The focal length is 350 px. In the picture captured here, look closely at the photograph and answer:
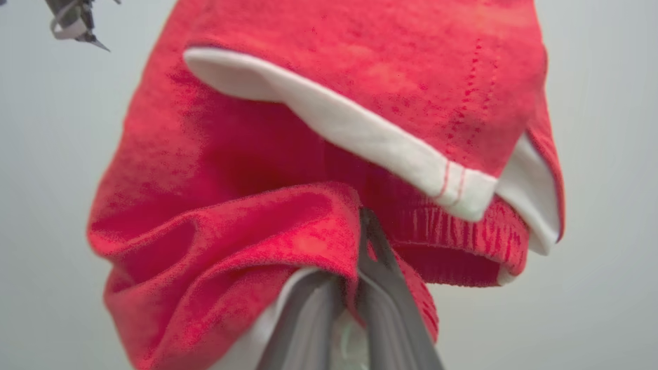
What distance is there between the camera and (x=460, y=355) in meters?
0.651

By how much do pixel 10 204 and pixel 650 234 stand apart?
0.875 meters

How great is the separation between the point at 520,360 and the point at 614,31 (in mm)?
551

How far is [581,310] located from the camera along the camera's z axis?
0.536 meters

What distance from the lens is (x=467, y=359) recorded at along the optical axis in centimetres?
64.4

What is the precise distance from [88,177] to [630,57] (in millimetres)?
788

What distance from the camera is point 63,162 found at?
464mm

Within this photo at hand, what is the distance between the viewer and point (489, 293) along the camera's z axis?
60.7 cm

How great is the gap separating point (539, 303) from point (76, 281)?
0.740m

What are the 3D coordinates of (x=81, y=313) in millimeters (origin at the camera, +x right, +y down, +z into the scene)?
(-385, 200, 529)

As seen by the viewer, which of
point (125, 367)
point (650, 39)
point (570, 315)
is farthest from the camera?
point (125, 367)

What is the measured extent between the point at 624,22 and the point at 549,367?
1.827 ft

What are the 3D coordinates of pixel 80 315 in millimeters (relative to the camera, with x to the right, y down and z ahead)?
(-387, 204, 530)

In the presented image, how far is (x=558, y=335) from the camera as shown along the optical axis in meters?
0.558

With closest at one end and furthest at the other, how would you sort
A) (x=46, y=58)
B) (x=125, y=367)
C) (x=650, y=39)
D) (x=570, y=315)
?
(x=650, y=39) < (x=46, y=58) < (x=570, y=315) < (x=125, y=367)

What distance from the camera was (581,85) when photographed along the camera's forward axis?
0.493 meters

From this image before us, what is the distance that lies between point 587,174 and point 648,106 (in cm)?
11.9

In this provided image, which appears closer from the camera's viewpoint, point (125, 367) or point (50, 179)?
point (50, 179)

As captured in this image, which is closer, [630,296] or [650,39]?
[650,39]

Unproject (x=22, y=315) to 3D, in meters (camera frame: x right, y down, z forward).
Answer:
(-0.419, 0.179, 0.460)

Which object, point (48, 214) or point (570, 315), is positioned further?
point (570, 315)

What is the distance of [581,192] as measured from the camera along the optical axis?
515 millimetres

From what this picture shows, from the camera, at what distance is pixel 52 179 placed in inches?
18.00
